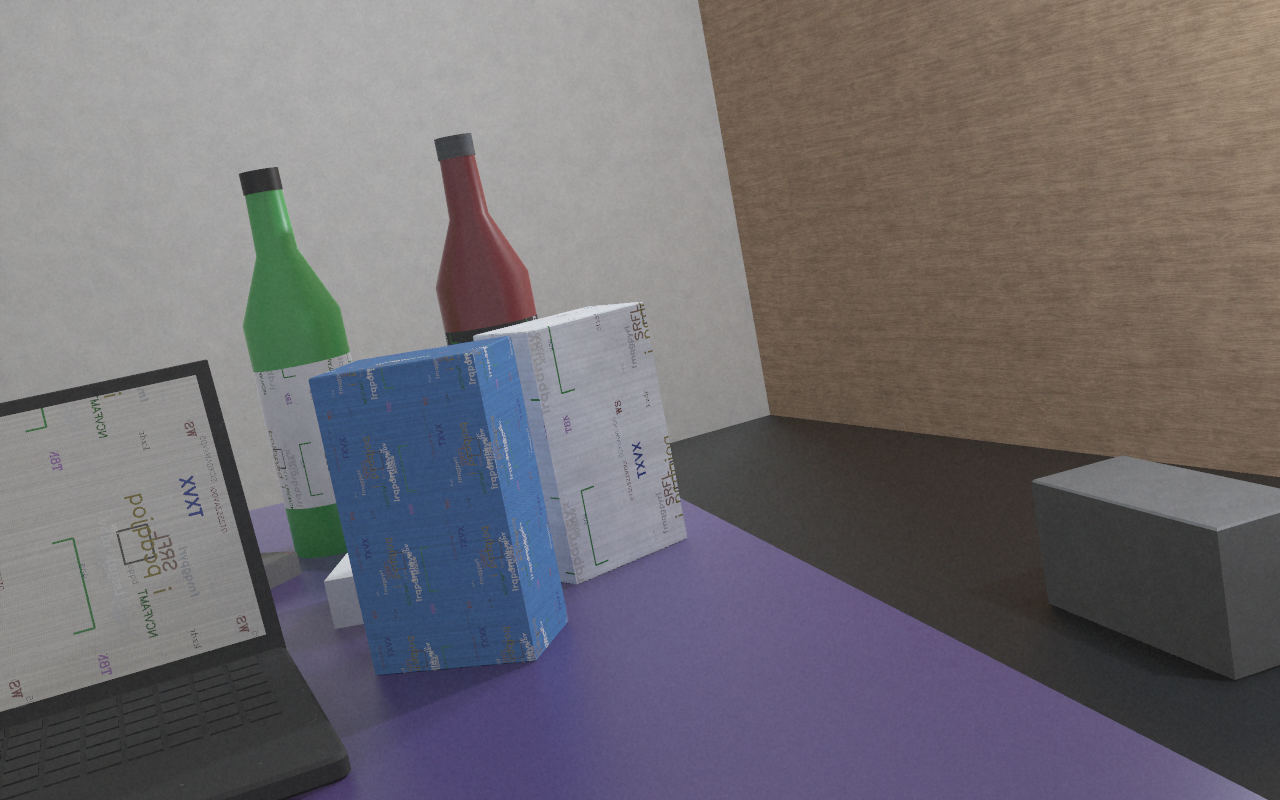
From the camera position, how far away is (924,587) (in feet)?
9.502

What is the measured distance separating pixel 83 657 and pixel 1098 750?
1.776 feet

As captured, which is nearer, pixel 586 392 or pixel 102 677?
pixel 102 677

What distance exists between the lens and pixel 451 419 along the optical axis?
26.86 inches

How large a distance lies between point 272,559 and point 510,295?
0.270 metres

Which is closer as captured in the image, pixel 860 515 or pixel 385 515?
pixel 385 515

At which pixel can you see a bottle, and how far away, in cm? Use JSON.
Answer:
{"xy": [285, 360], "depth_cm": 100.5}

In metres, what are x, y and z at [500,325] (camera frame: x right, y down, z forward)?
(-0.109, -0.058, 1.036)

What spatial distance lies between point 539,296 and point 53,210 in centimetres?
162.6

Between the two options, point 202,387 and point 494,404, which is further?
point 202,387

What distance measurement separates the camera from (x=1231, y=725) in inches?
79.39

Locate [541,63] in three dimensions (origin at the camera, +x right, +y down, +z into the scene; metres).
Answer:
(-0.354, -1.208, 4.742)

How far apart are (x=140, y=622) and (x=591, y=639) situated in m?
0.260

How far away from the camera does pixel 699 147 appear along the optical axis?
16.567ft

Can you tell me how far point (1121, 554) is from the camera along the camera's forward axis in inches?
93.69

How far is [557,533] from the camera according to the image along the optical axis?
0.825m

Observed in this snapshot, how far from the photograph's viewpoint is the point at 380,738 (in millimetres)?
632

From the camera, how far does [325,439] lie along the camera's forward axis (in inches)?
27.63
